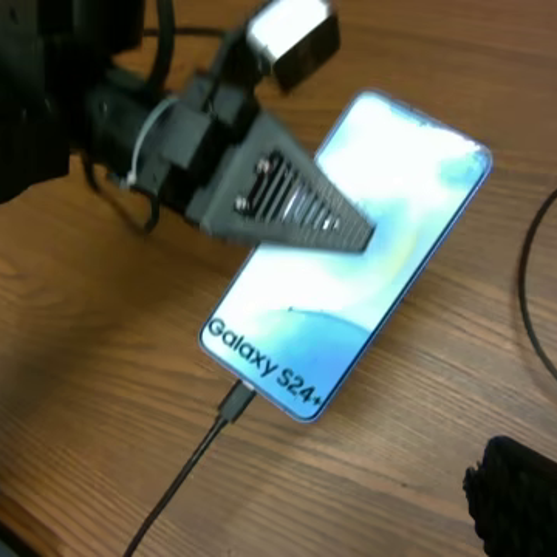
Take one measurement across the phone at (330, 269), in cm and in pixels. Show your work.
Physical size ≈ 16.1 cm
Endpoints: (254, 385), (431, 119)
Apparent size = √((431 − 254)² + (385 − 119)²) = 320 px
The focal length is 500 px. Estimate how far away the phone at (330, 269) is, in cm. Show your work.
Distance = focal length × physical size / apparent size = 500 × 16.1 / 320 = 25.2 cm
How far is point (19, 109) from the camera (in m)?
0.227
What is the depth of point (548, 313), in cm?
37.3
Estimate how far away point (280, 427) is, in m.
0.404
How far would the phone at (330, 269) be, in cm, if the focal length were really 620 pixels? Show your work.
Distance = focal length × physical size / apparent size = 620 × 16.1 / 320 = 31.2 cm
